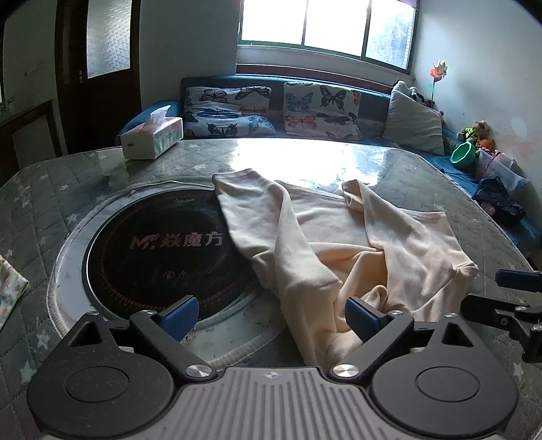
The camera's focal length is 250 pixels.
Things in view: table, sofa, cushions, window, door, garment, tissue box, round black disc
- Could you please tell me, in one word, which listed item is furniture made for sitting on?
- Sofa
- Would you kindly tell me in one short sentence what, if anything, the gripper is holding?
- The gripper's jaws are open and it does not appear to be holding anything.
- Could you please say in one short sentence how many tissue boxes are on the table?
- There is one tissue box on the table.
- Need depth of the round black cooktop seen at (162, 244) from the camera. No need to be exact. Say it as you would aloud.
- two hundred seventy-three millimetres
